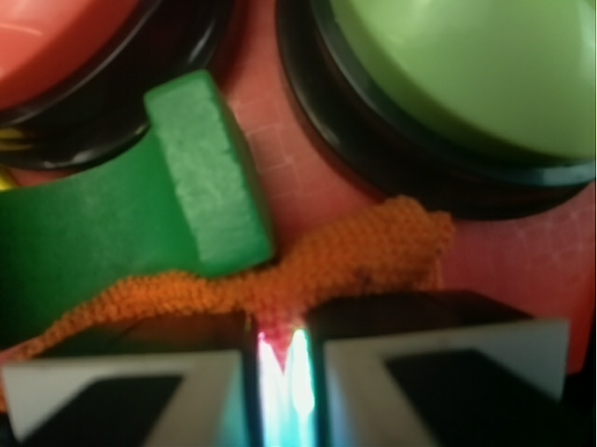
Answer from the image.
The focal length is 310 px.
> Identify the one closer to the camera: point (53, 45) or point (309, 199).
point (53, 45)
> What's the camera's distance to point (479, 252)? Report lengths in metres.
0.073
> What's the z-distance of point (139, 148) from the camera? Report lengths in metres.
0.064
> What's the camera's distance to point (551, 294)? Report lengths in metres.
0.072
> From where this photo was taken, how far away is point (259, 86)? Report lengths in metres.
0.074
> how about point (250, 76), is it farther than 0.046 meters from the camera
Yes
